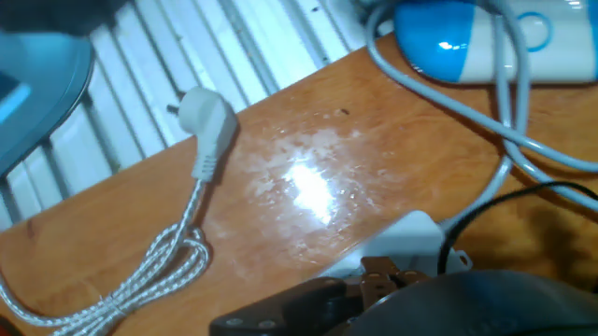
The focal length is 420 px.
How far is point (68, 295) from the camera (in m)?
0.321
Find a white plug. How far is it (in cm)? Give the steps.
Position in the image: (207, 126)
Opposite edges: (200, 88), (217, 161)
Size in pixels = sqrt((217 - 200)**2 + (161 - 88)**2) = 75 px
Real size ~ 5.4 cm
Distance = focal length * real size / size in pixels = 420 * 5.4 / 75 = 30.2 cm
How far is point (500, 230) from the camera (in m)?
0.302
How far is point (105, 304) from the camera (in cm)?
30.2
